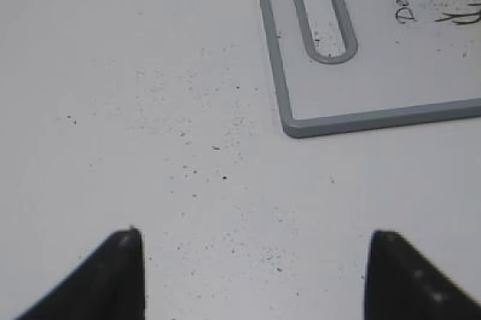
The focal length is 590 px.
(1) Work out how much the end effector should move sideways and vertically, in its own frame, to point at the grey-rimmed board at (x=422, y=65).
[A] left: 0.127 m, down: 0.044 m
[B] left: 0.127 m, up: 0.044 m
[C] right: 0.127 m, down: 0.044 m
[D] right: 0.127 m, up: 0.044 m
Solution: C
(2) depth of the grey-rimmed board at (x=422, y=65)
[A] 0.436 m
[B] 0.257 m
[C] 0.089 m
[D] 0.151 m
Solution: A
